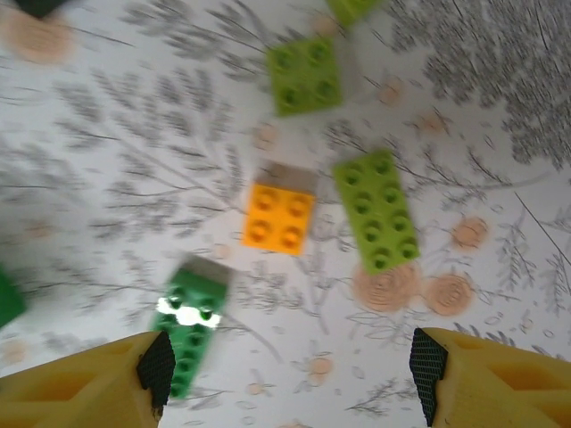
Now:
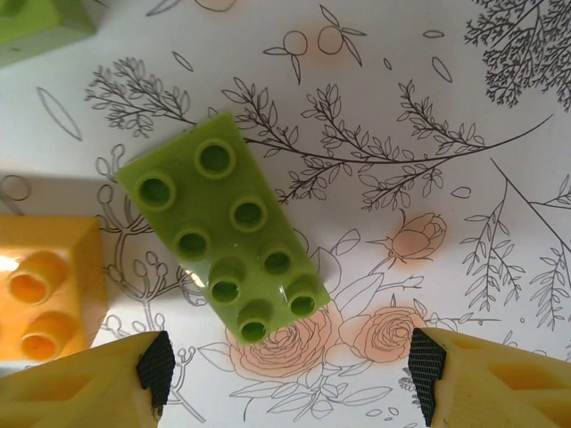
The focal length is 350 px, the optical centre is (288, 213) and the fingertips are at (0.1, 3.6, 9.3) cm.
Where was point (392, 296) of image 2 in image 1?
[452, 267]
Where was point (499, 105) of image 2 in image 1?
[519, 163]
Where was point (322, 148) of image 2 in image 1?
[424, 173]
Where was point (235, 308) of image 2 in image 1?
[373, 248]
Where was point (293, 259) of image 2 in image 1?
[407, 226]
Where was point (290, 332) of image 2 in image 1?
[390, 279]
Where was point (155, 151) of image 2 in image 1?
[351, 160]
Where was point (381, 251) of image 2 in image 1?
[448, 237]
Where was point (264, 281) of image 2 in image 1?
[391, 235]
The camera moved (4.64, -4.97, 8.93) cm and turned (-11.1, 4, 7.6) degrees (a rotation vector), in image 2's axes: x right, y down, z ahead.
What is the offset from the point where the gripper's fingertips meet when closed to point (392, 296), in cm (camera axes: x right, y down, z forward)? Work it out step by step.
Same point in image 1: (452, 267)
Lens distortion: small
Corrected for the turn = (452, 267) rotated by (11.1, -4, -7.6) degrees = (423, 179)
Shift in y = 179 - 296 = -117 px
Pixels from centre = 179 - 213 = -34 px
Depth = (focal length × move down - pixels from centre × move ahead) / shift = (350 × (-4.97) - (-34) × 8.93) / (-117) = (-1739.5 - (-303.62)) / (-117) = -1435.88 / (-117) = 12.3 cm
Right of the camera = (x - centre x) × depth / focal length = (392 - 288) × 12.3 / 350 = 3.7 cm
Down from the camera = (y - centre y) × depth / focal length = (296 - 213) × 12.3 / 350 = 2.9 cm
Offset = (right, down, depth) - fingertips = (3.7, 2.9, 12.3) - (0.1, 3.6, 9.3) = (3.6, -0.7, 3.0) cm
If I closed now, would that point be between the fingertips? no
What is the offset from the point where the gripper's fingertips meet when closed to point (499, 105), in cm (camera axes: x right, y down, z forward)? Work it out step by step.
Same point in image 1: (519, 163)
Lens distortion: small
Corrected for the turn = (519, 163) rotated by (11.1, -4, -7.6) degrees = (484, 65)
Shift in y = 65 - 105 = -40 px
Pixels from centre = 65 - 213 = -148 px
Depth = (focal length × move down - pixels from centre × move ahead) / shift = (350 × (-4.97) - (-148) × 8.93) / (-40) = (-1739.5 - (-1321.64)) / (-40) = -417.86 / (-40) = 10.4 cm
Right of the camera = (x - centre x) × depth / focal length = (499 - 288) × 10.4 / 350 = 6.3 cm
Down from the camera = (y - centre y) × depth / focal length = (105 - 213) × 10.4 / 350 = -3.2 cm
Offset = (right, down, depth) - fingertips = (6.3, -3.2, 10.4) - (0.1, 3.6, 9.3) = (6.2, -6.8, 1.1) cm
If I closed now, would that point be between the fingertips? no
